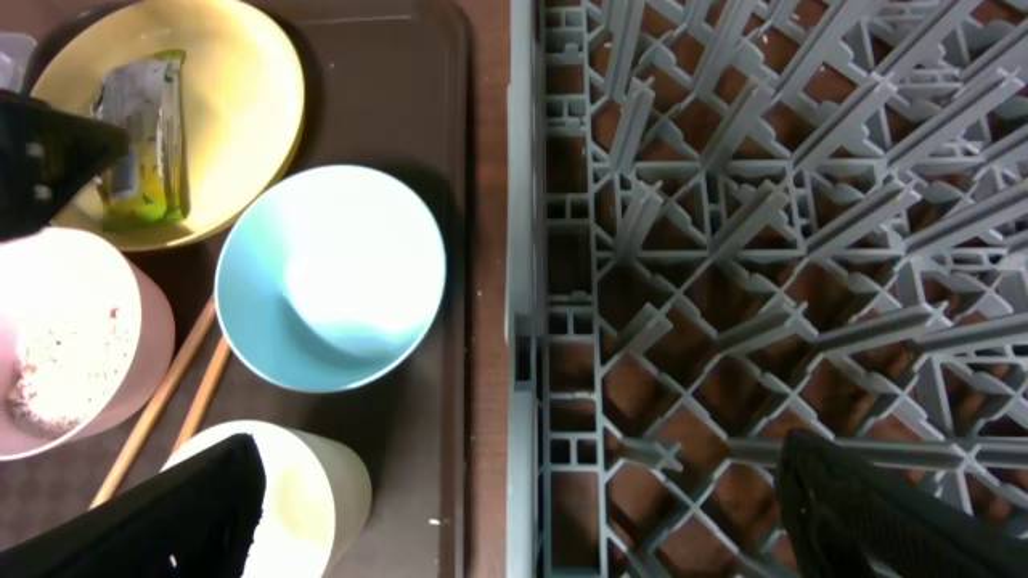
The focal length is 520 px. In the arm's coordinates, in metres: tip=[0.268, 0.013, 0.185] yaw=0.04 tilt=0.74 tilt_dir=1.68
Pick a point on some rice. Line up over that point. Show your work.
Rice: pixel (76, 347)
Where the gripper would land: (525, 465)
Gap right in the picture ≈ -0.262 m
Gap up in the picture ≈ 0.059 m
Picture right, in the arm's axes = (cos(yaw), sin(yaw)) = (cos(0.04), sin(0.04)) = (0.999, 0.040)
Picture up, in the arm's axes = (-sin(yaw), cos(yaw)) = (-0.040, 0.999)
Move = gap right · picture right + gap up · picture up = -0.262 · (0.999, 0.040) + 0.059 · (-0.040, 0.999) = (-0.264, 0.048) m
Target = tip + move = (0.268, 0.013) + (-0.264, 0.048) = (0.004, 0.061) m
Distance to move = √((-0.264)² + 0.048²) = 0.268 m
Lined up to begin with (within 0.02 m)? 0.268 ≥ 0.02, so no
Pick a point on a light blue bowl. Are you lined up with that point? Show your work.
Light blue bowl: pixel (330, 280)
Where the gripper would land: (525, 465)
Gap right in the picture ≈ -0.117 m
Gap up in the picture ≈ 0.099 m
Picture right, in the arm's axes = (cos(yaw), sin(yaw)) = (cos(0.04), sin(0.04)) = (0.999, 0.040)
Picture up, in the arm's axes = (-sin(yaw), cos(yaw)) = (-0.040, 0.999)
Move = gap right · picture right + gap up · picture up = -0.117 · (0.999, 0.040) + 0.099 · (-0.040, 0.999) = (-0.121, 0.094) m
Target = tip + move = (0.268, 0.013) + (-0.121, 0.094) = (0.147, 0.107) m
Distance to move = √((-0.121)² + 0.094²) = 0.153 m
Lined up (within 0.02 m)? 0.153 ≥ 0.02, so no
